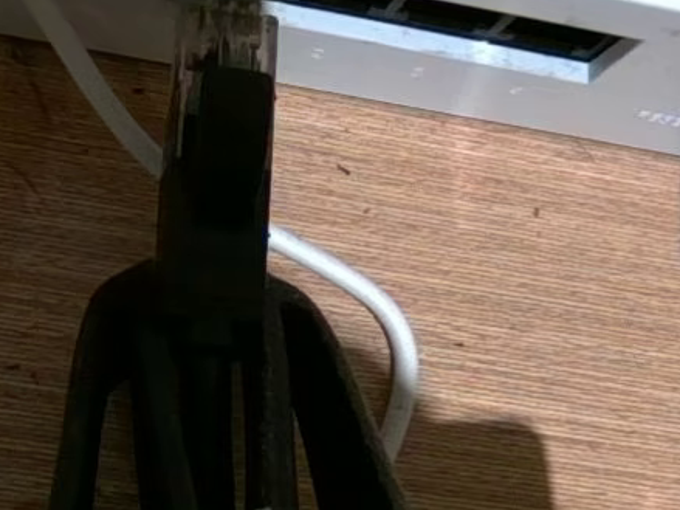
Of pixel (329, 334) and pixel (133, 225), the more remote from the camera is pixel (133, 225).
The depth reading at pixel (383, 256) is 146 millimeters.
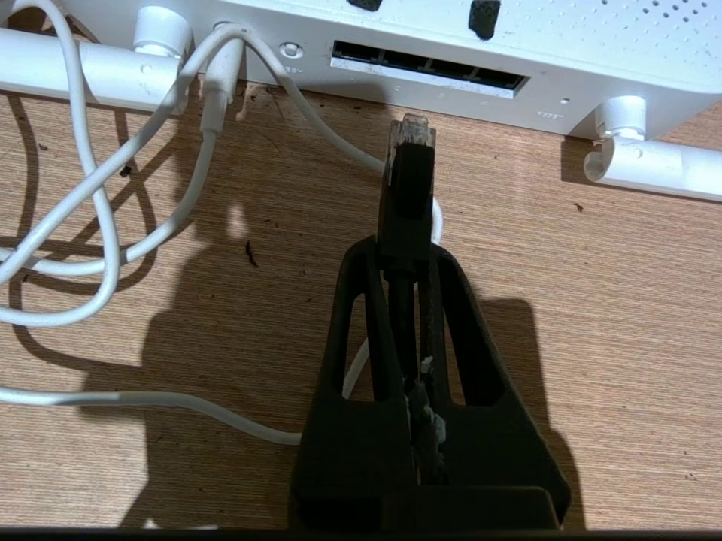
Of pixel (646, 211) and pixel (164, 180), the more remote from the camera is pixel (646, 211).
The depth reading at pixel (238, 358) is 137 millimeters.
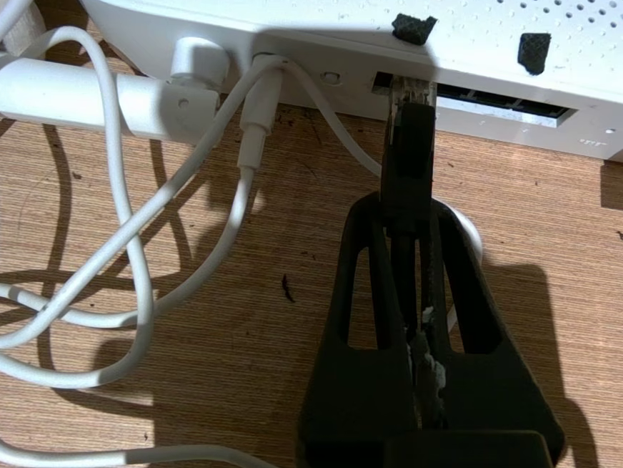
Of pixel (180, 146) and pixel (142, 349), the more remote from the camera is pixel (180, 146).
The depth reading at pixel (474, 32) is 113 millimeters.
